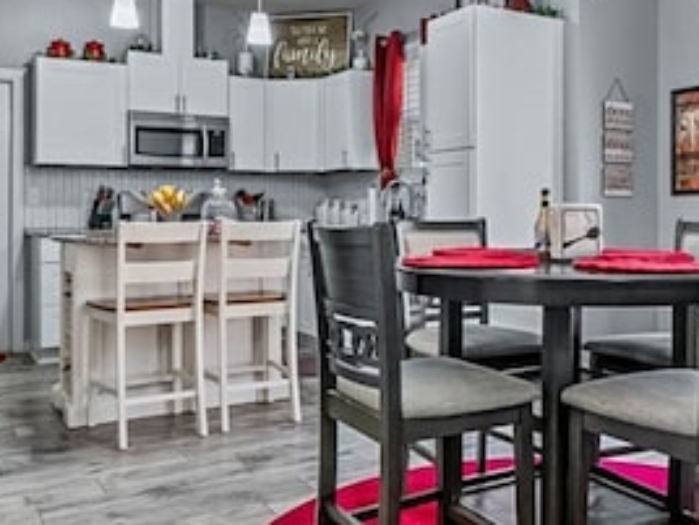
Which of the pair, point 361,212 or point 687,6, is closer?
point 687,6

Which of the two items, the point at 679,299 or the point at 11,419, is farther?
the point at 11,419

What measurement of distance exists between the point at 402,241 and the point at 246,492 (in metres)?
1.08

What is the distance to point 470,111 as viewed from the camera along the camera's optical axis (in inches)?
181

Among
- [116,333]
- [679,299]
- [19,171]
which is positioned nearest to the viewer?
[679,299]

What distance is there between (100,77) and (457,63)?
9.71ft

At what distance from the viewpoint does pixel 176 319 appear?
13.6 feet

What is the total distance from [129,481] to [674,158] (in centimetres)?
326

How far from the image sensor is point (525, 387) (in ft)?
6.95

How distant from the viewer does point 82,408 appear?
14.2 ft

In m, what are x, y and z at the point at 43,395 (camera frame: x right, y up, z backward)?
(-1.67, -0.72, -5.06)

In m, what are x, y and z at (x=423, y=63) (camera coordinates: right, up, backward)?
(0.46, 1.21, -5.11)

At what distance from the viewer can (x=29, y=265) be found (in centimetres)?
646

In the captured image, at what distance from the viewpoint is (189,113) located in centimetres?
670

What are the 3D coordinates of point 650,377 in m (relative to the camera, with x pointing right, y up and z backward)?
(0.76, -0.29, -2.08)

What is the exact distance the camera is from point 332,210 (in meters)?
6.75

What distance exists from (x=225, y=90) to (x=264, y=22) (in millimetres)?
2063

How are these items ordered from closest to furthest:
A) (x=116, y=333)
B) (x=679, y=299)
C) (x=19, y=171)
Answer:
1. (x=679, y=299)
2. (x=116, y=333)
3. (x=19, y=171)

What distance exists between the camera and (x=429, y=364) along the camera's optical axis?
7.77ft

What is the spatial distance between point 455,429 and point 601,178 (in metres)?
3.00

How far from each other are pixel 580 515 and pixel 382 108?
181 inches

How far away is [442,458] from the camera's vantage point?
248cm

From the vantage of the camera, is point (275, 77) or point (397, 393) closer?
point (397, 393)
